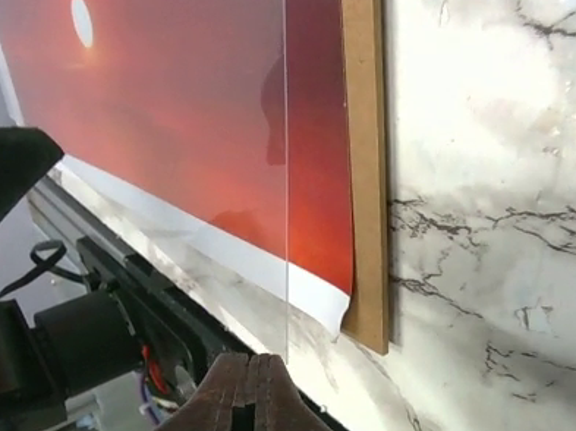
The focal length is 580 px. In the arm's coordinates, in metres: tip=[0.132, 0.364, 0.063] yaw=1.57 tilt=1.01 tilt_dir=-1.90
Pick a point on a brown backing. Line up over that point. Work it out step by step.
Brown backing: at (365, 324)
Spot straight below the gripper: (382, 310)
Error right in the picture ≈ -0.006 m
Error up in the picture ≈ -0.009 m
Picture right, in the arm's axes = (cos(yaw), sin(yaw)) = (cos(1.57), sin(1.57)) = (0.001, 1.000)
Picture up, in the arm's axes = (-sin(yaw), cos(yaw)) = (-1.000, 0.001)
Move = error right × picture right + error up × picture up = -0.006 × (0.001, 1.000) + (-0.009) × (-1.000, 0.001) = (0.009, -0.006) m
New position = tip + move = (0.132, 0.364) + (0.009, -0.006) = (0.141, 0.358) m
Distance to move = √(0.009² + (-0.006)²) = 0.011 m
Lined up to begin with (within 0.02 m)? 0.011 < 0.02, so yes
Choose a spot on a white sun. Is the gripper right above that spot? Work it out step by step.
White sun: at (78, 9)
Spot straight below the gripper: (382, 310)
Error right in the picture ≈ -0.227 m
Error up in the picture ≈ 0.058 m
Picture right, in the arm's axes = (cos(yaw), sin(yaw)) = (cos(1.57), sin(1.57)) = (0.001, 1.000)
Picture up, in the arm's axes = (-sin(yaw), cos(yaw)) = (-1.000, 0.001)
Move = error right × picture right + error up × picture up = -0.227 × (0.001, 1.000) + 0.058 × (-1.000, 0.001) = (-0.058, -0.227) m
New position = tip + move = (0.132, 0.364) + (-0.058, -0.227) = (0.074, 0.137) m
Distance to move = √((-0.058)² + (-0.227)²) = 0.234 m
Lined up (within 0.02 m)? 0.234 ≥ 0.02, so no
